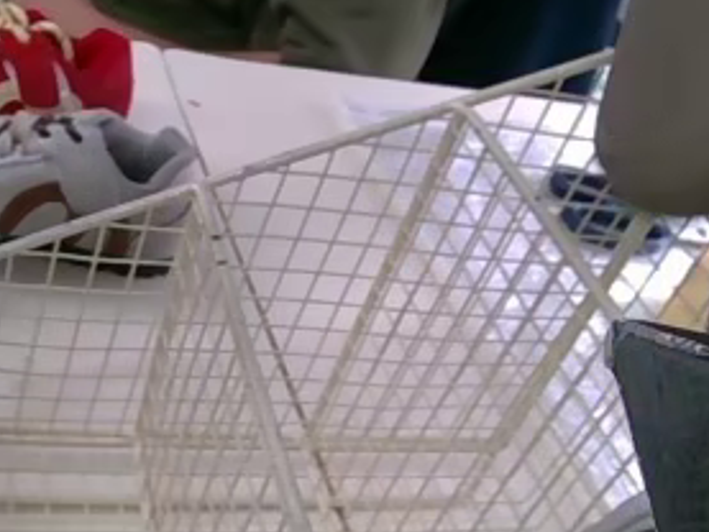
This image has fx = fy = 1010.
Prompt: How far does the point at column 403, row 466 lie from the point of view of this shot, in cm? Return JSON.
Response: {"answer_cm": 39.6}

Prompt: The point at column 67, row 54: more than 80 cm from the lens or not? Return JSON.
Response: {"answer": false}

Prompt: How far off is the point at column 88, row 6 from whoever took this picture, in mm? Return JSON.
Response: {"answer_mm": 803}

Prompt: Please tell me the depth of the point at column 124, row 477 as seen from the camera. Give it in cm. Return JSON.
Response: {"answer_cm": 35.6}

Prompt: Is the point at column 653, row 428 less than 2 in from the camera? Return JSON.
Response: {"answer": false}

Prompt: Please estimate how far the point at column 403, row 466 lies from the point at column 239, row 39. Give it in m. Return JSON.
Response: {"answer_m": 0.622}

